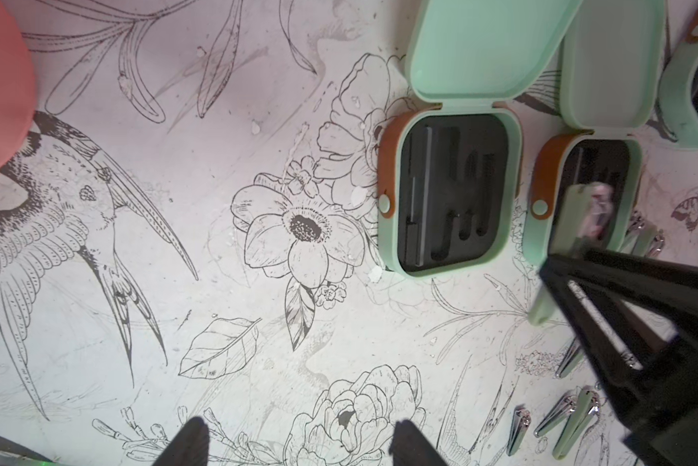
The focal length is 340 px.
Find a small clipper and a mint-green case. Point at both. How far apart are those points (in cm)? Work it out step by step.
Small clipper: pixel (521, 414), depth: about 34.9 cm
Mint-green case: pixel (501, 3), depth: about 18.9 cm
Offset across the image: about 31.3 cm
Depth offset = 34.9 - 18.9 = 16.0 cm
Total distance = sqrt(offset across the image^2 + depth offset^2) = sqrt(31.3^2 + 16.0^2) = 35.2 cm
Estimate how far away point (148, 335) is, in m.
0.204
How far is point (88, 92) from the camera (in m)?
0.165
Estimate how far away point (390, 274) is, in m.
0.254
